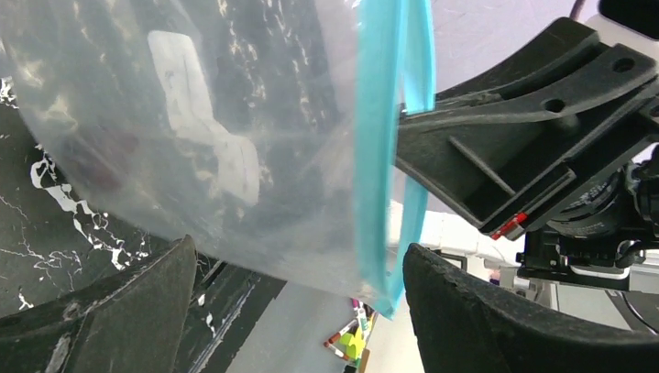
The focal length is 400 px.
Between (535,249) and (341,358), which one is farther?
(341,358)

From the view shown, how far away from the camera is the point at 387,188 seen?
124mm

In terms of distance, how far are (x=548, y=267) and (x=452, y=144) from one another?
426 millimetres

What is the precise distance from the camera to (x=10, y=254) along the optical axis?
0.269 meters

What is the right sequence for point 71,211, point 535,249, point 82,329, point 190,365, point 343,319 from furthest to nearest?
point 343,319 → point 535,249 → point 190,365 → point 71,211 → point 82,329

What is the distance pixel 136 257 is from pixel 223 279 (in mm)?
140

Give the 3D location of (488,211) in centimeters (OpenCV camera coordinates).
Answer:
(7.8, 1.2, 20.2)

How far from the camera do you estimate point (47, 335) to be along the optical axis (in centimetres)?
6.0

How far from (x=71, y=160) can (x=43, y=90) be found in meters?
0.054

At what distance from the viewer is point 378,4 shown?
0.100m

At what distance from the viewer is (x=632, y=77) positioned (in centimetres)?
17.2

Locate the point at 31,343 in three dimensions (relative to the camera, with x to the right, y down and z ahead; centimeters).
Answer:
(-4.6, 2.4, 5.7)

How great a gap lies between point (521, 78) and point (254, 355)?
1.681 feet

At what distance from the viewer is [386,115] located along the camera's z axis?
11.1 cm

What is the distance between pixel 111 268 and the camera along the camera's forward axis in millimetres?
344

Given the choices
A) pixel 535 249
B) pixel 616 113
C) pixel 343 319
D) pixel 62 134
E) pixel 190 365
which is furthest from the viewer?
pixel 343 319

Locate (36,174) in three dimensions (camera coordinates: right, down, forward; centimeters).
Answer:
(-22.2, -0.9, 28.3)

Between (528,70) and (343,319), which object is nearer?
(528,70)

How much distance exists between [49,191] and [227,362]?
1.052 feet

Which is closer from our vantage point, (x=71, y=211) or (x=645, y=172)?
(x=645, y=172)

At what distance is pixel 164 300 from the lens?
0.112 m

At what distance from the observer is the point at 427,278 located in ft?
0.377

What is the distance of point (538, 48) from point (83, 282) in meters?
0.366
